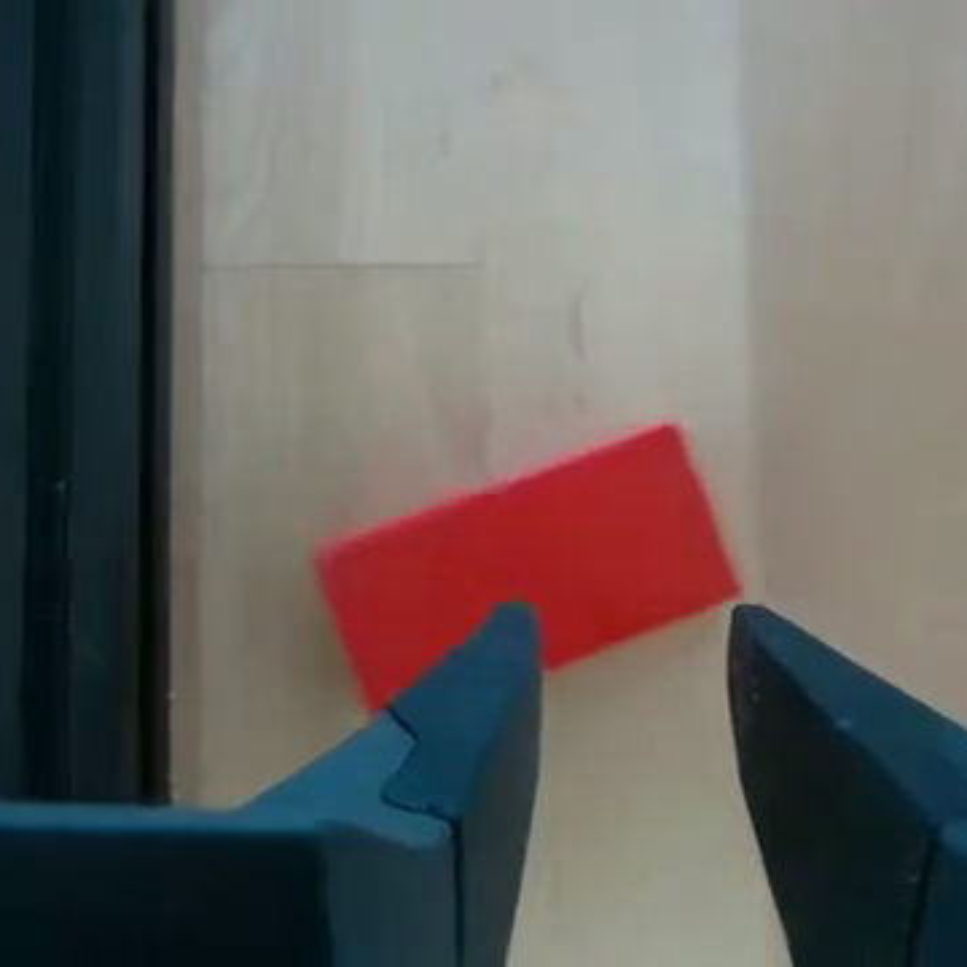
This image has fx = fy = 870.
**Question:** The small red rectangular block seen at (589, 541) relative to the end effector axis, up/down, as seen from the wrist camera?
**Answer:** 0.2cm up

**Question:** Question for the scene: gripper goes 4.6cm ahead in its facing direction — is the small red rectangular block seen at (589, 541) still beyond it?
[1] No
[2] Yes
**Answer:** [1] No

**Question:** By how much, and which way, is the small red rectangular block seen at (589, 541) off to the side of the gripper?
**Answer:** 0.6cm left

